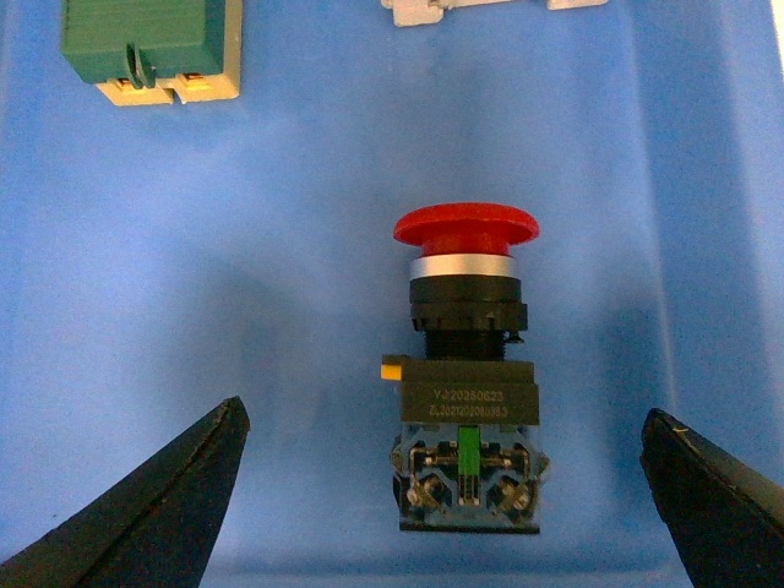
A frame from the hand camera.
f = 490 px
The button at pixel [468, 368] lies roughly 0.5 inches from the fingertips.
